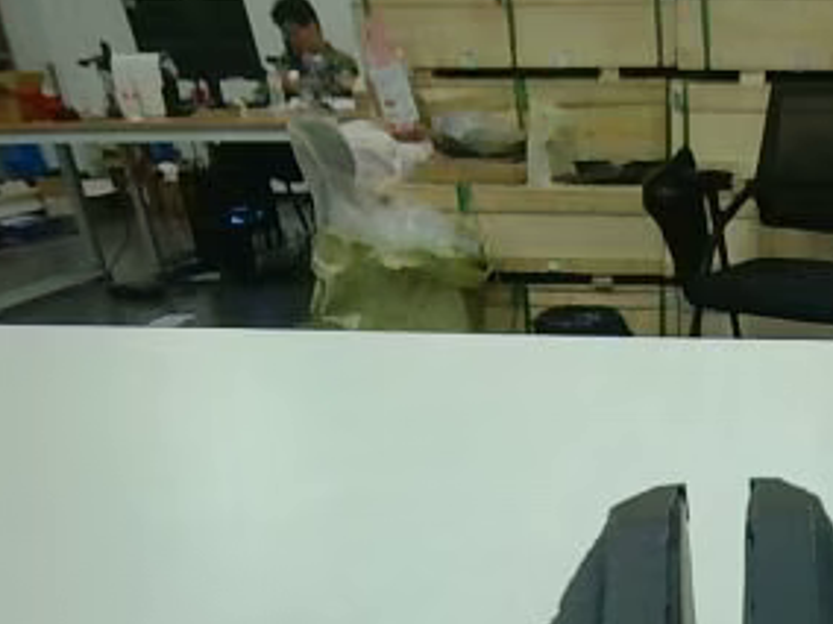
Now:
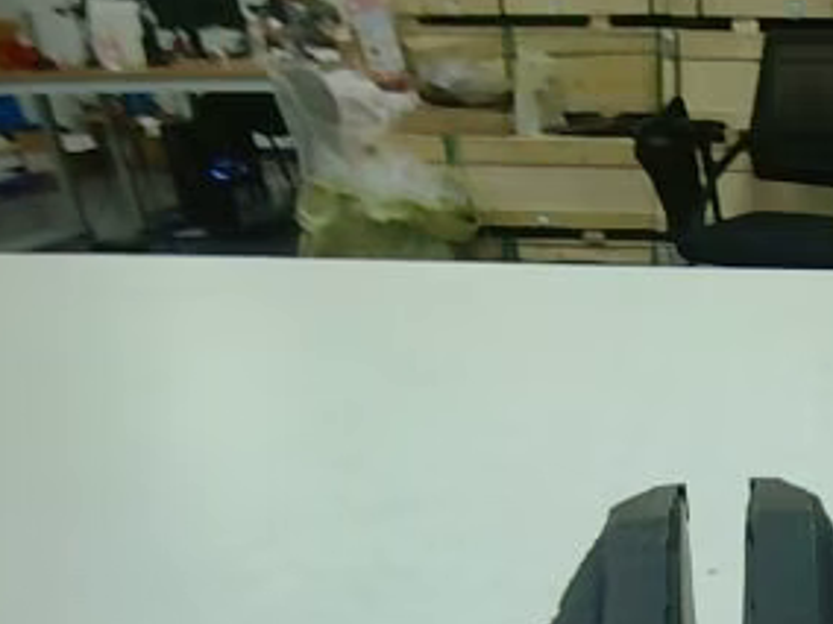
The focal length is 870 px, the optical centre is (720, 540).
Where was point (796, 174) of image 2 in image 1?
[801, 221]
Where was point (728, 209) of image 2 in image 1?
[735, 255]
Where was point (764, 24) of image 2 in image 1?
[770, 76]
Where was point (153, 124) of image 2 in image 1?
[172, 170]
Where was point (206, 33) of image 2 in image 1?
[226, 84]
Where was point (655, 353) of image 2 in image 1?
[663, 429]
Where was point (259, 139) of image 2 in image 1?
[276, 184]
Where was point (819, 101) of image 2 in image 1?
[824, 150]
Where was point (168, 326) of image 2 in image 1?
[185, 401]
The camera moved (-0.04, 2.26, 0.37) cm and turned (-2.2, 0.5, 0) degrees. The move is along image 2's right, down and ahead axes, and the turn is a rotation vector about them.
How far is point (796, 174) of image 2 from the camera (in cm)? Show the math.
Same point in image 1: (801, 221)
Lens distortion: small
Without the rotation = (801, 221) rotated by (2.2, -0.5, 0) degrees = (795, 183)
Disparity in y = 183 - 174 = 9 px, too small to triangulate
Estimated depth ≈ 259.5 cm
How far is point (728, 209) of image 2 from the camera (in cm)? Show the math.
Same point in image 1: (735, 255)
Lens distortion: small
Without the rotation = (735, 255) rotated by (2.2, -0.5, 0) degrees = (728, 218)
Disparity in y = 218 - 209 = 9 px, too small to triangulate
Estimated depth ≈ 272.0 cm
